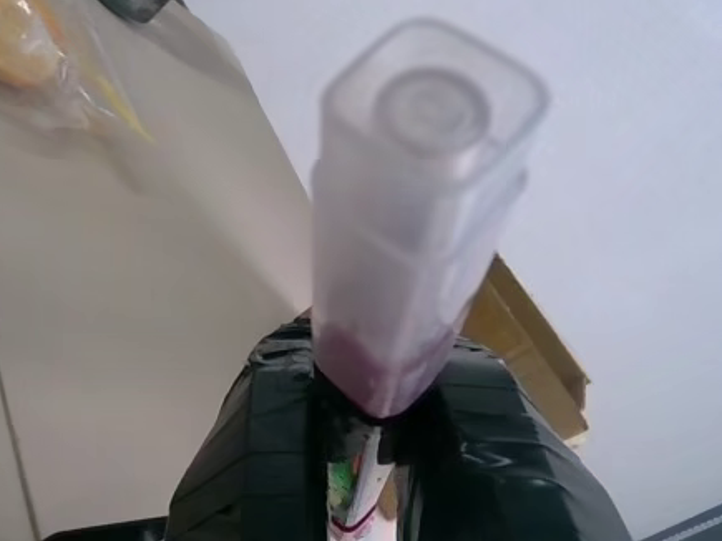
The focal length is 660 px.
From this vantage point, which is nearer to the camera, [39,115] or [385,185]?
[385,185]

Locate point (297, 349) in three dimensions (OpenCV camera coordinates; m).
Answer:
(-0.007, 0.009, 0.076)

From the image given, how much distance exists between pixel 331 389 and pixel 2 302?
229 mm

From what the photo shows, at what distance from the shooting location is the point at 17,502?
0.204 m

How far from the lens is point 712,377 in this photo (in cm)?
90.7

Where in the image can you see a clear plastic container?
[424, 209]

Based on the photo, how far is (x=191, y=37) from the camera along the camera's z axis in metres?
0.706

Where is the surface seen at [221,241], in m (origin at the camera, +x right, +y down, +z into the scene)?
(-0.097, -0.020, 0.447)

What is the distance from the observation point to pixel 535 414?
6.9cm

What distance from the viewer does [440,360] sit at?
70 mm

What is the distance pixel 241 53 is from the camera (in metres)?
0.819

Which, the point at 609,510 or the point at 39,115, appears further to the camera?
the point at 39,115

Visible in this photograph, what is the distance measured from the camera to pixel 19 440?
0.219 metres

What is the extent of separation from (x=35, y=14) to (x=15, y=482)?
0.240 metres

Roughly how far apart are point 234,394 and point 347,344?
0.015 meters

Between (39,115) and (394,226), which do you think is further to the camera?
(39,115)

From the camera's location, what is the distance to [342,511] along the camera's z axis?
0.304 feet

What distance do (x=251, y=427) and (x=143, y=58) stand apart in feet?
1.941
